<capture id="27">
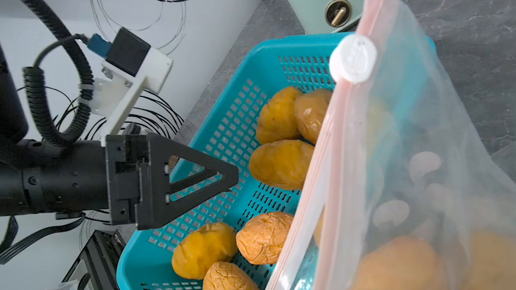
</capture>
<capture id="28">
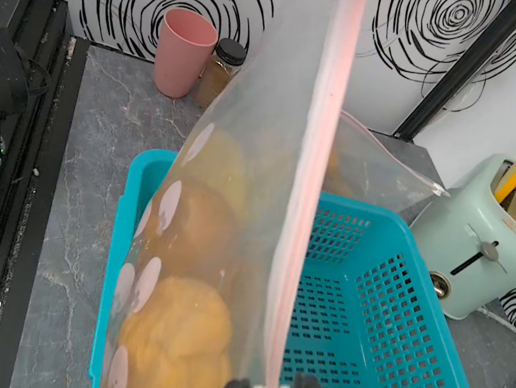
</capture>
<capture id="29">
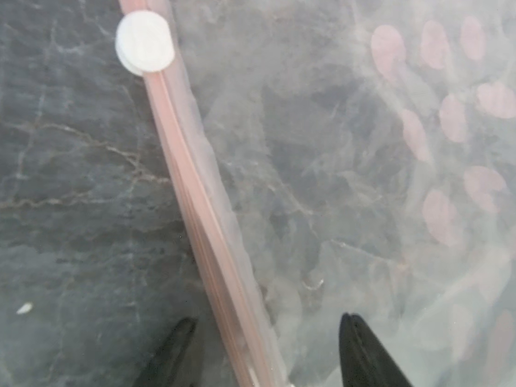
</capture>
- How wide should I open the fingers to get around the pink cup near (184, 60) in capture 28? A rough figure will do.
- 3 in
